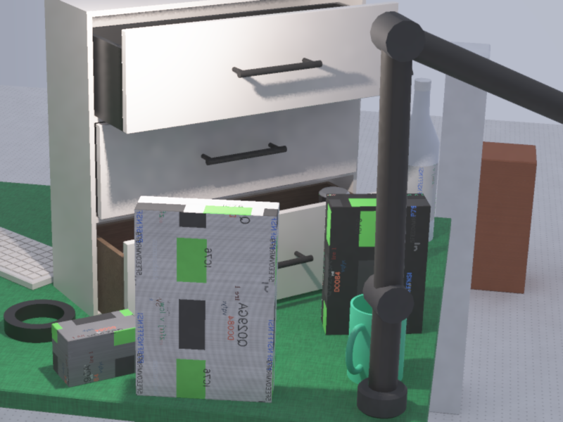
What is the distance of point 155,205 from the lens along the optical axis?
5.861 ft

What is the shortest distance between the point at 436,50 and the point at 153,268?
48.0 centimetres

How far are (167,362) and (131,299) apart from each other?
0.639ft

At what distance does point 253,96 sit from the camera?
2.02 m

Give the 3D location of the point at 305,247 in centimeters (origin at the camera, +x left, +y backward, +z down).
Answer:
(-4.0, -217.1, 5.9)

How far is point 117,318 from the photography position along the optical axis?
1.93 metres

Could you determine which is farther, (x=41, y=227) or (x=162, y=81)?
(x=41, y=227)

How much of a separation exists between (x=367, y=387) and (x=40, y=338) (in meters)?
0.52

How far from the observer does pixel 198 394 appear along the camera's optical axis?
6.106 feet

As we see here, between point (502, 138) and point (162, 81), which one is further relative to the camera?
point (502, 138)

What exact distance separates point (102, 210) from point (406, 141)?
55.4 cm

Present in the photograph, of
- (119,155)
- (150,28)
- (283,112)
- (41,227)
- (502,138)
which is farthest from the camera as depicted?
(502,138)

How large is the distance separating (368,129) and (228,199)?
4.12m

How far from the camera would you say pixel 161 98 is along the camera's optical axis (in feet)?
6.33

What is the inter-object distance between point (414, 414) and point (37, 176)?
4014mm

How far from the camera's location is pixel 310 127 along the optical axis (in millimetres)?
2211

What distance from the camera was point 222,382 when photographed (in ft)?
6.08

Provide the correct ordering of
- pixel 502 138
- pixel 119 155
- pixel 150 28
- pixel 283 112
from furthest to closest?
pixel 502 138, pixel 283 112, pixel 119 155, pixel 150 28

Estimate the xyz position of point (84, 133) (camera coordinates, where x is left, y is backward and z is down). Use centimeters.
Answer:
(29.9, -201.4, -11.8)

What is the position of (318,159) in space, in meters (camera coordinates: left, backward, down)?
(-0.062, -2.241, -0.087)

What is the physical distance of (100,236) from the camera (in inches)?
83.89

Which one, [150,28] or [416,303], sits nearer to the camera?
[150,28]

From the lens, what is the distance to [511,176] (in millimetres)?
4463
